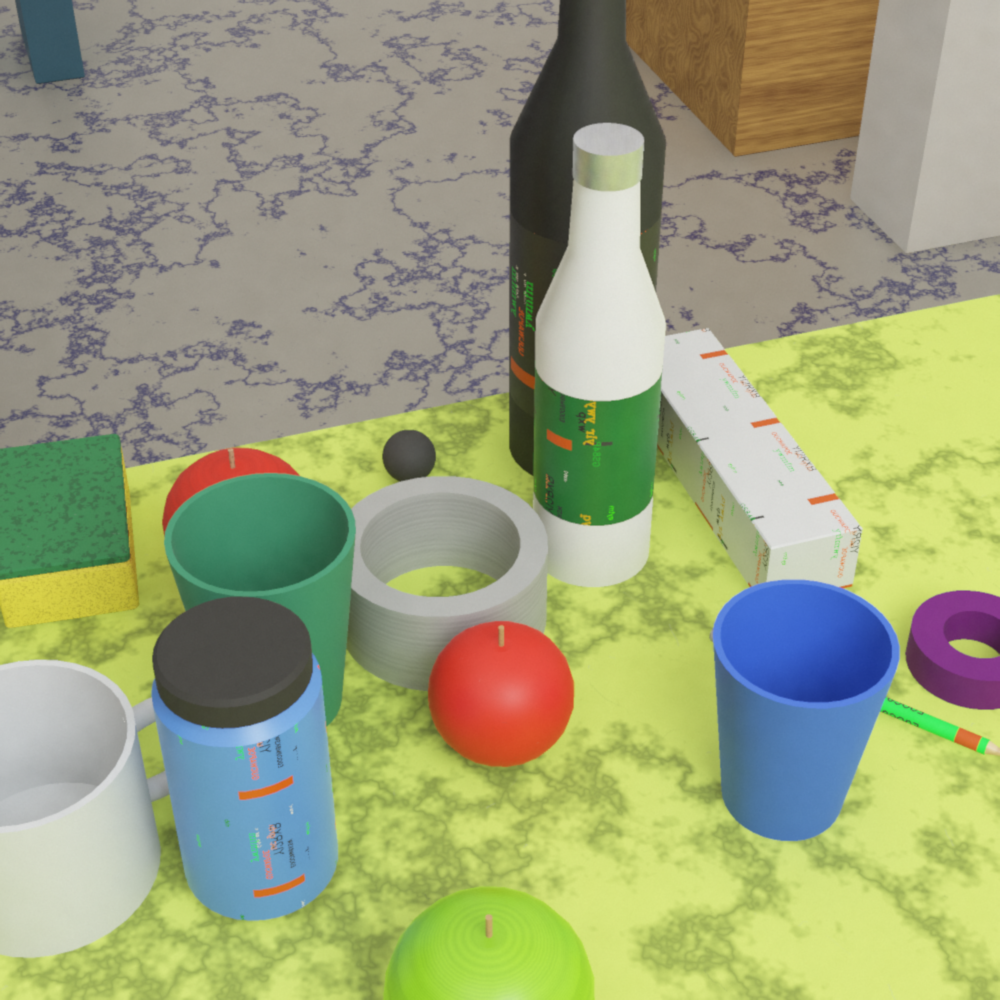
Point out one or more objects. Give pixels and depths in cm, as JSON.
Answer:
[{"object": "ball", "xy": [408, 455], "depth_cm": 87.8}, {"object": "mug", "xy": [93, 839], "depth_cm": 63.8}]

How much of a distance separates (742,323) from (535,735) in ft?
6.16

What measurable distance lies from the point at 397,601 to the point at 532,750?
95mm

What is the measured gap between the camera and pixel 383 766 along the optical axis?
0.74m

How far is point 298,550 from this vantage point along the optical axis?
75.6 centimetres

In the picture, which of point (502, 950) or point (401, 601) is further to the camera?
point (401, 601)

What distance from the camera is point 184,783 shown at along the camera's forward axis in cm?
62.7

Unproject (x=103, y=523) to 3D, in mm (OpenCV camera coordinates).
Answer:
(-194, 12, 813)

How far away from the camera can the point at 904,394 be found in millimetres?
961

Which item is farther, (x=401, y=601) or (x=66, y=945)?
(x=401, y=601)

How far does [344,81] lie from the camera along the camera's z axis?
316.8 cm

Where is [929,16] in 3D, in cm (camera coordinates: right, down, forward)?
(63.7, -71.7, 246.3)

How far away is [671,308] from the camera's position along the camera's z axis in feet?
8.36

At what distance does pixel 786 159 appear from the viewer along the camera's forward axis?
2923 mm

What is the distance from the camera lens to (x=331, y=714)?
2.485ft

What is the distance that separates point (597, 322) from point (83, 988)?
13.86 inches

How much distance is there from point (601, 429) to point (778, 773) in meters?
0.18

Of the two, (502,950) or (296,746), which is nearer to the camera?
(502,950)
